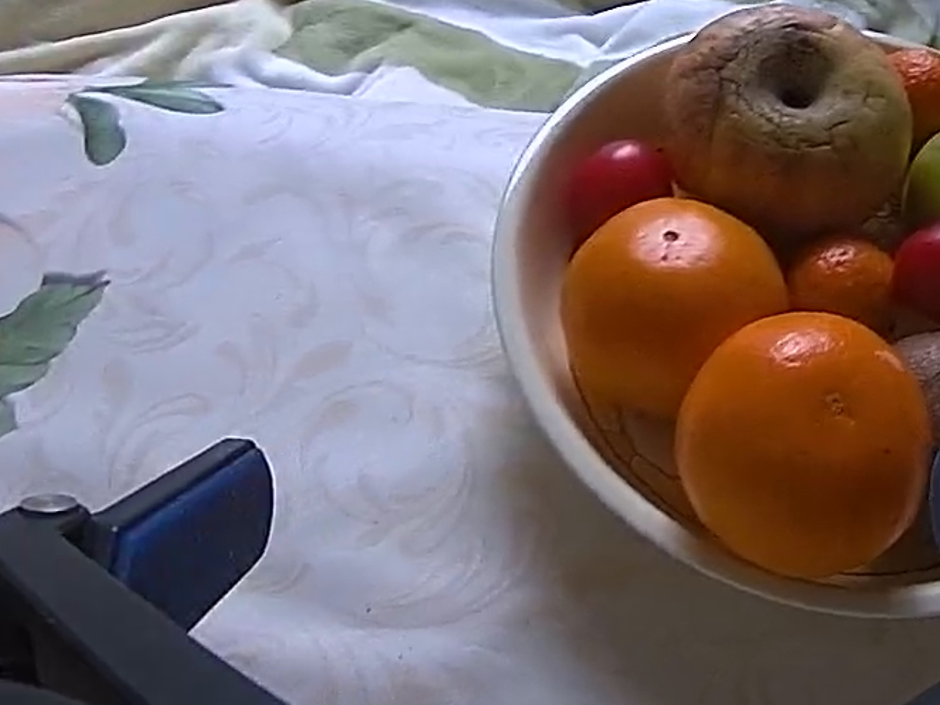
If I pad the canvas so the wrinkled brown apple ends up centred, which side needs the extra padding, right or left?
1. left
2. right
-> 2
Trimming one side off the image so that the large round orange @ (800, 436) is cut out, which side goes, the right or left?
1. right
2. left
-> 1
Treated as a south-up map, would the wrinkled brown apple lie to the south of the large round orange @ (800, 436)?
1. yes
2. no
-> 1
To crop the wrinkled brown apple out of the photo while keeping the large round orange @ (800, 436), which edge should you trim from: top or bottom?
1. top
2. bottom
-> 1
